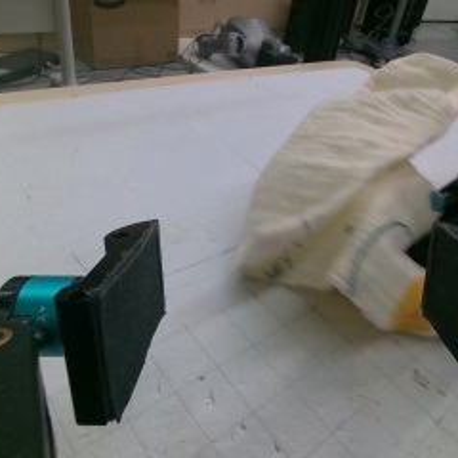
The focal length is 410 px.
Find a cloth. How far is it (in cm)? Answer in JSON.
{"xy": [338, 210], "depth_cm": 18.7}
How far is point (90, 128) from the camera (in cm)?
31.6
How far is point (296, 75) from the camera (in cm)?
50.7
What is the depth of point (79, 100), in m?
0.354
